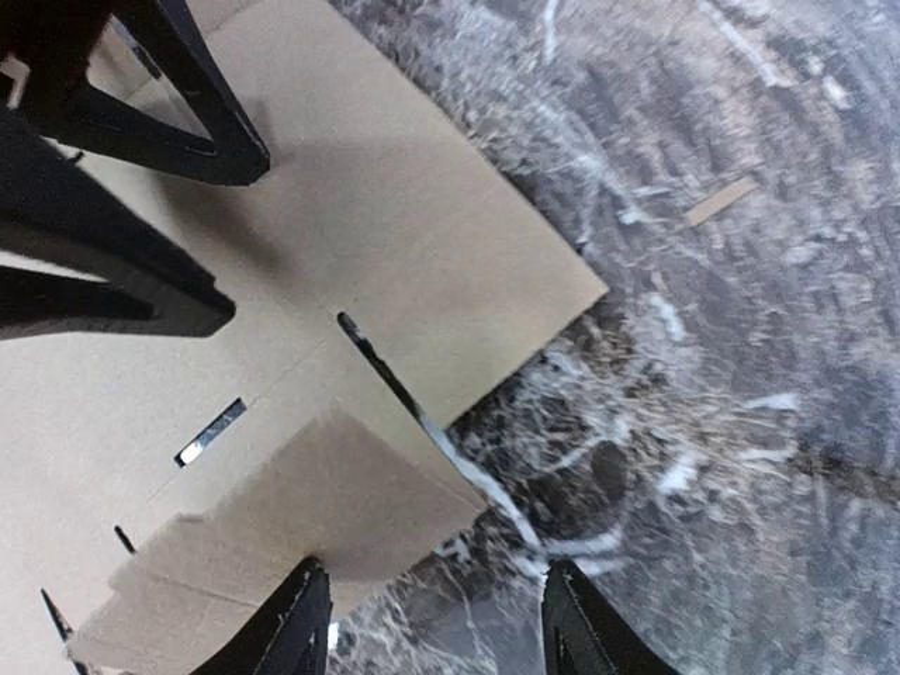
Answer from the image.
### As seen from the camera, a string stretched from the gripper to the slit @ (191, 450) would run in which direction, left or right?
Left

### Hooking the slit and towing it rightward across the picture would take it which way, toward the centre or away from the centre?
Toward the centre

